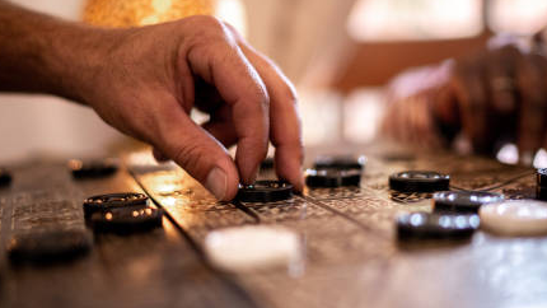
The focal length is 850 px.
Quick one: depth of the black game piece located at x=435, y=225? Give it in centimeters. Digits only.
32.1
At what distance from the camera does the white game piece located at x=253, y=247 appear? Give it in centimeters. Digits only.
29.8
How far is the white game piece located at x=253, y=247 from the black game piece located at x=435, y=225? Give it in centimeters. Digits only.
7.2
